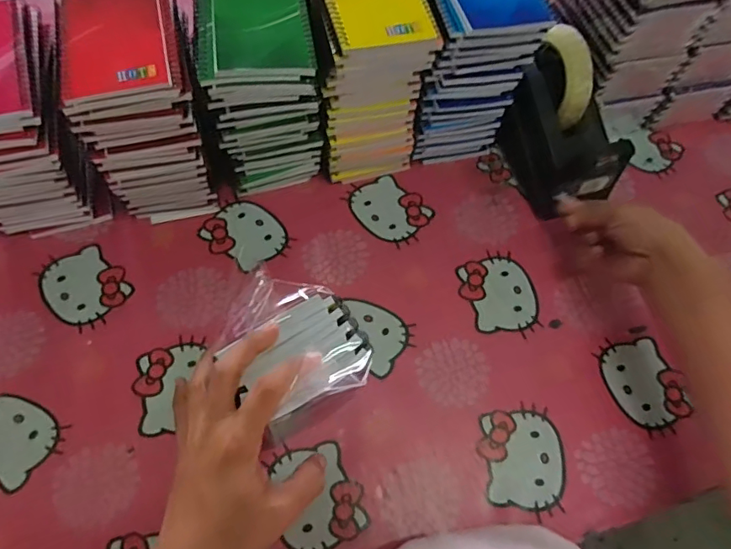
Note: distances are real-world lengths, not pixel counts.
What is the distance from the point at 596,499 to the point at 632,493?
0.105 ft

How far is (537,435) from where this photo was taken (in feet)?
1.522

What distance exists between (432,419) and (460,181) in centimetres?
26.3

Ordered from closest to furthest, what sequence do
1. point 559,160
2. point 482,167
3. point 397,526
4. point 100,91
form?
point 100,91 < point 397,526 < point 559,160 < point 482,167

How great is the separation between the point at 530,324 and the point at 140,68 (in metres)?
0.414

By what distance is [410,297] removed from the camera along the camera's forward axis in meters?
0.509

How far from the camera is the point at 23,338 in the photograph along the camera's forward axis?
44.9cm

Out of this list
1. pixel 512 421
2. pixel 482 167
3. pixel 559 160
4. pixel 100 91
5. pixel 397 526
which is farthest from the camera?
pixel 482 167

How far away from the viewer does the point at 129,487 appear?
41.0 cm

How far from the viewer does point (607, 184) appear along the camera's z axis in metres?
0.529

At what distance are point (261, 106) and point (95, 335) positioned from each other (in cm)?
26.2

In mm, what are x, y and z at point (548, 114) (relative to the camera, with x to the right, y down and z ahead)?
(182, -162, 523)

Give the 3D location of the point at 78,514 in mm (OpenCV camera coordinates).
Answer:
(-230, 192, 398)

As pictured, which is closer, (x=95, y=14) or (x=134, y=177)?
(x=95, y=14)

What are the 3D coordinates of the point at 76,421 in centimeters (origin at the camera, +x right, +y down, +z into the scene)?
(-25.0, 12.7, 42.6)

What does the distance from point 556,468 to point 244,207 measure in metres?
0.385

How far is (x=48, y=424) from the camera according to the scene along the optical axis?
1.388 ft

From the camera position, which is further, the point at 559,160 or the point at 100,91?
the point at 559,160

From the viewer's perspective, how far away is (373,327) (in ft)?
1.606

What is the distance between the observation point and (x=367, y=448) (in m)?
0.442

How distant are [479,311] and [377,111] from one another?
8.68 inches

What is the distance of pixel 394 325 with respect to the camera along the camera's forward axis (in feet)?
1.615

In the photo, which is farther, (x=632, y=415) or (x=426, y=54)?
(x=632, y=415)
